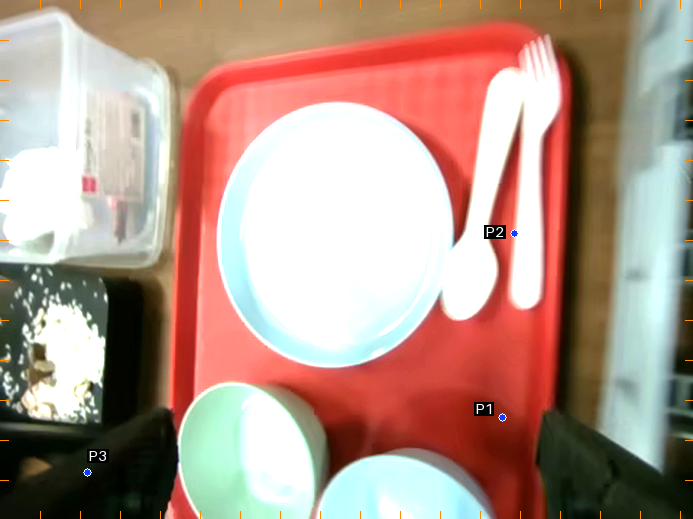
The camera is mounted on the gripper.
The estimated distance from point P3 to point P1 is 28 cm.
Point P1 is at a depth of 30 cm.
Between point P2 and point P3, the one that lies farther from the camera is point P2.
